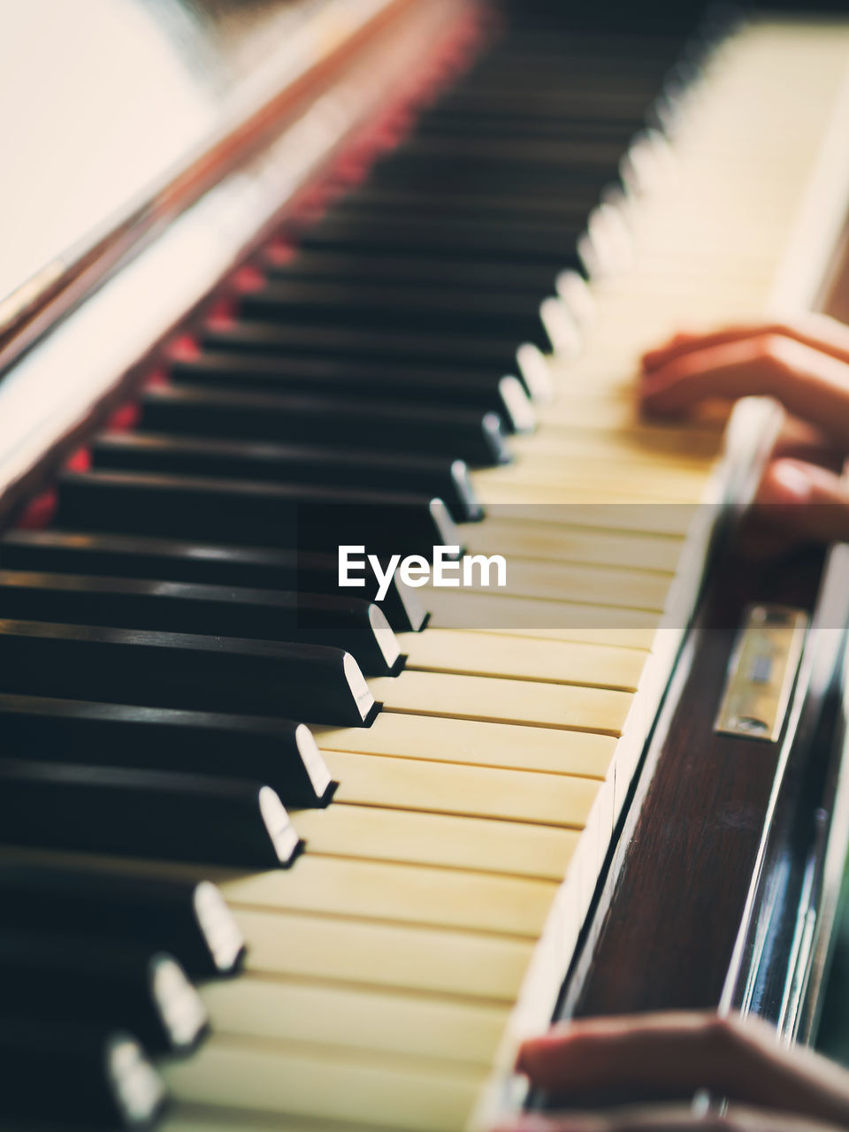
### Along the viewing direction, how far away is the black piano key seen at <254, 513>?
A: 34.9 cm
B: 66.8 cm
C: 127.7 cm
A

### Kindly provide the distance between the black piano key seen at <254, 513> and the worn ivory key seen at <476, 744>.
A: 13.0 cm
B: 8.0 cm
B

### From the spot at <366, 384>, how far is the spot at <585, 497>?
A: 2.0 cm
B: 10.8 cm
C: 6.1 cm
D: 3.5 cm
C

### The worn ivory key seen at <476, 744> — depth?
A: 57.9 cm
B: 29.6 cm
B

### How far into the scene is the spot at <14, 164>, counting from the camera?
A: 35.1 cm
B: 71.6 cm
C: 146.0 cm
A

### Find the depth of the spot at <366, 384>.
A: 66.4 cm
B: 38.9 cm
B

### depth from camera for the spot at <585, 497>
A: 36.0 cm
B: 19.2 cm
A

